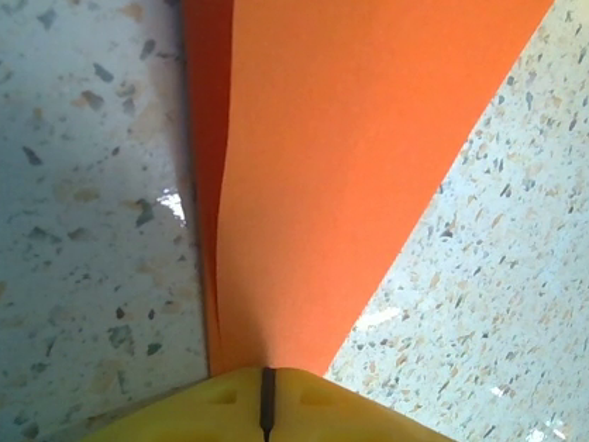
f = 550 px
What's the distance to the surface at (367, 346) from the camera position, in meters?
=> Maybe 0.112 meters.
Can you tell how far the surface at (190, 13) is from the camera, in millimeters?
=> Approximately 61 millimeters.
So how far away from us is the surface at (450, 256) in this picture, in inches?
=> Roughly 4.7 inches from the viewpoint.
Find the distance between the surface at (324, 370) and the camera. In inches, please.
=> Maybe 4.1 inches.
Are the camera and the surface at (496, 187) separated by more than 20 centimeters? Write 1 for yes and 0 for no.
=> 0
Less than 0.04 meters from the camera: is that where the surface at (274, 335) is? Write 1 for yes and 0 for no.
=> 0
